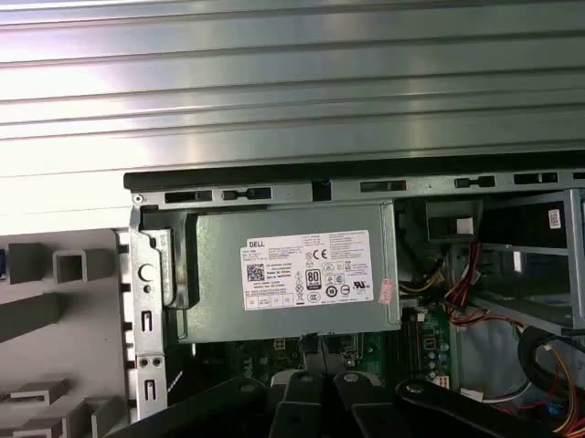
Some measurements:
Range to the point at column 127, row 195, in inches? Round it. 15 in
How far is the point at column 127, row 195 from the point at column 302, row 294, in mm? 244 mm
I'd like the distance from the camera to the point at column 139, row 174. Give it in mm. 202 mm
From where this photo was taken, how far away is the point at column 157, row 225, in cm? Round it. 20 cm
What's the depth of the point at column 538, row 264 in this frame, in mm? 362 mm
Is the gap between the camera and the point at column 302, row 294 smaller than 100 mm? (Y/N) N
